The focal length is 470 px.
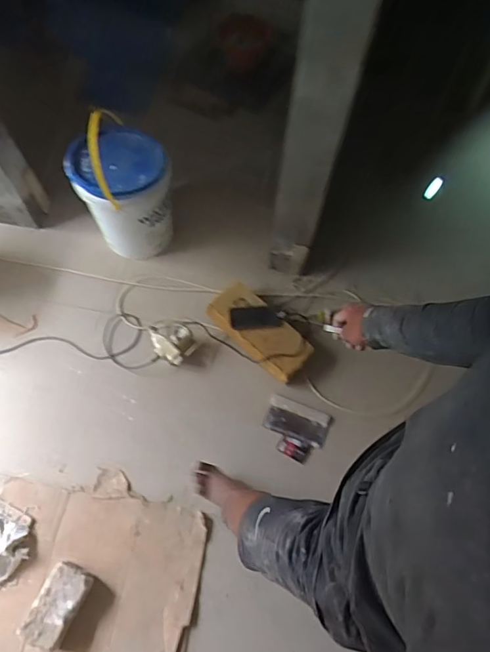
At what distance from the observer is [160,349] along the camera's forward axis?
154.0 centimetres

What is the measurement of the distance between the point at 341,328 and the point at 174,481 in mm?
918

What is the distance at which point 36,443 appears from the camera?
4.860 ft

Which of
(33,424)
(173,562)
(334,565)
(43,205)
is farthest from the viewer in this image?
(43,205)

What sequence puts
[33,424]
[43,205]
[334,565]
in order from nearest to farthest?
[334,565]
[33,424]
[43,205]

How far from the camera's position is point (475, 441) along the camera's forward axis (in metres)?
0.288

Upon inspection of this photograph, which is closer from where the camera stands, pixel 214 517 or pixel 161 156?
pixel 214 517

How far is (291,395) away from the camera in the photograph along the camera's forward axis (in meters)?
1.559

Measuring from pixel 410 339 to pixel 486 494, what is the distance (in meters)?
0.425

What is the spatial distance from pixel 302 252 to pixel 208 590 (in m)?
1.074

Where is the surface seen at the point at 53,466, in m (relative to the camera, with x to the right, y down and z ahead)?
(-0.596, 0.438, 1.461)

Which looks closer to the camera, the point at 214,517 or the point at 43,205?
the point at 214,517

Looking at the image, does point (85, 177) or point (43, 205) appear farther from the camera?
point (43, 205)

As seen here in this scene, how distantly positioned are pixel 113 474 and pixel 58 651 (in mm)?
465

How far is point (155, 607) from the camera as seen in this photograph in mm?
1304

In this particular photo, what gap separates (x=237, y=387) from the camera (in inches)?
64.39

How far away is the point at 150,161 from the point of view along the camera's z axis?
5.002ft

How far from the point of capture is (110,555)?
1364 mm

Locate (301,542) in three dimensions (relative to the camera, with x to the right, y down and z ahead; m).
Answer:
(0.083, 0.316, 0.684)

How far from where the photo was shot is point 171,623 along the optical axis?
4.199 feet

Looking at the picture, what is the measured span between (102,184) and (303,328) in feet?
2.561

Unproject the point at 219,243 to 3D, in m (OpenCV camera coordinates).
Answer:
(-0.098, -0.310, 1.766)

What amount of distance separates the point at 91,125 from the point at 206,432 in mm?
1016
